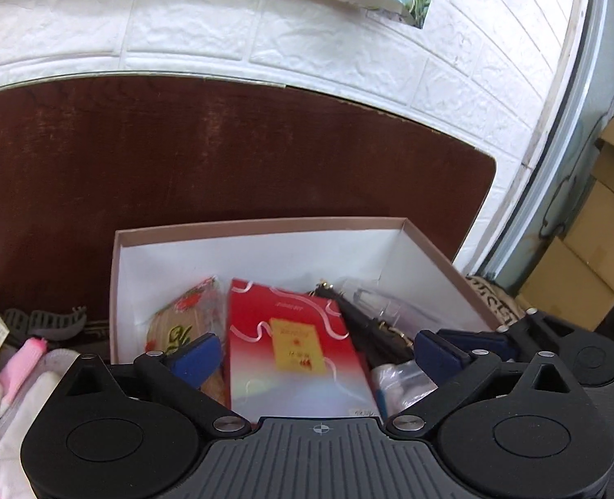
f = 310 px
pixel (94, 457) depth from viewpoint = 0.04 m
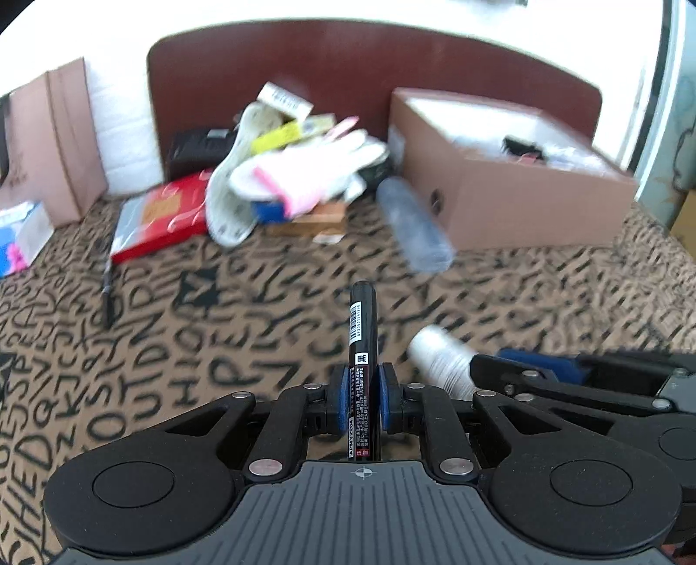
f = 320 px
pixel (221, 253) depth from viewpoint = 0.31 m
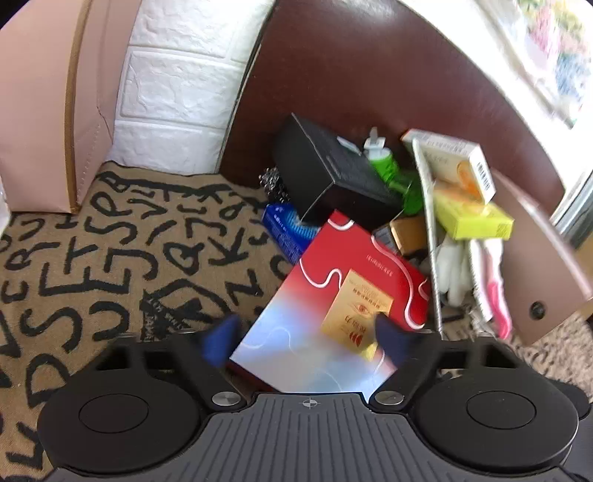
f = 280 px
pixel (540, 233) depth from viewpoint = 0.28 m
